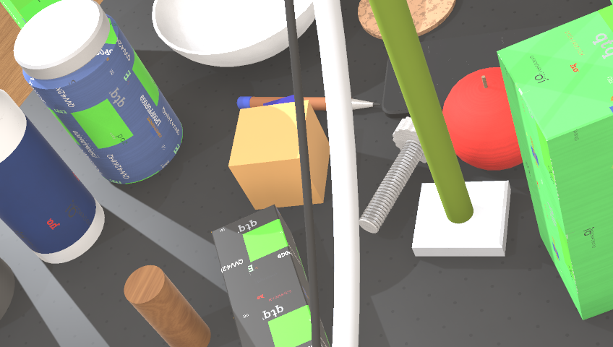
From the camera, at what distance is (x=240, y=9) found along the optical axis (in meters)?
0.876

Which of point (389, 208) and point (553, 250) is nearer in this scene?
point (553, 250)

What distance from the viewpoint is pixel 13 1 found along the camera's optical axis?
76.5cm

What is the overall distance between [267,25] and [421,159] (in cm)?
23.0

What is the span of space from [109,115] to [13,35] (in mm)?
1979

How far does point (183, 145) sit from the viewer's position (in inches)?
31.28

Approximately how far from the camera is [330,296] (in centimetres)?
65.3

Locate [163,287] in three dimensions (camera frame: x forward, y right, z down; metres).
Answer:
(0.606, -0.093, 0.074)

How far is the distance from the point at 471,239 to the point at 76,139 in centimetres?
32.5

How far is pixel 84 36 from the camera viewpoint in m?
0.685

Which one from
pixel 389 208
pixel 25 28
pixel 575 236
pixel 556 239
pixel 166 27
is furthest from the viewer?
pixel 166 27

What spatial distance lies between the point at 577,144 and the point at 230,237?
0.285 metres

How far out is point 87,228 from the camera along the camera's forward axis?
74.8 centimetres

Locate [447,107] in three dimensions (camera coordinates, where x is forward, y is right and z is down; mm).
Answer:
(651, 98, -46)

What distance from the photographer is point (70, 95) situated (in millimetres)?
696

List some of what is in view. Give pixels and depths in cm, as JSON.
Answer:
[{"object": "cube", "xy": [277, 155], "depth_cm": 67.4}, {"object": "cylinder", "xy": [165, 308], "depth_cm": 61.4}]

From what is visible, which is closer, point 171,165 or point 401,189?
point 401,189

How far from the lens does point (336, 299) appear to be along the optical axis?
41.8cm
